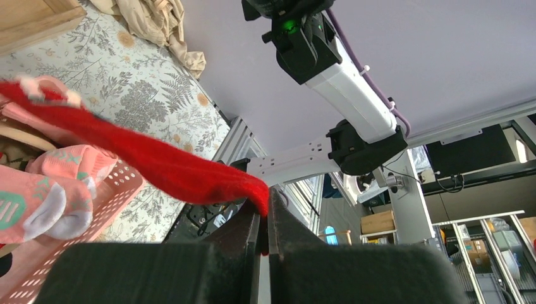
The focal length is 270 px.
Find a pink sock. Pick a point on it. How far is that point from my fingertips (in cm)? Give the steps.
Where the fingertips would meet: at (265, 189), depth ≈ 14.9 cm
Pink sock: at (32, 194), depth ≈ 33.8 cm
Ahead = object depth − fingertip depth = 33.8 − 14.9 = 18.9 cm
Right of the fingertips ≈ -29.6 cm
Down from the fingertips ≈ 3.1 cm
Straight-line distance = √(ahead² + right² + down²) = √(18.9² + (-29.6)² + 3.1²) = 35.3 cm
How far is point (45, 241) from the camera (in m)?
0.382
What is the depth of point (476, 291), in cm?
3.0
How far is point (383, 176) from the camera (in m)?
1.034
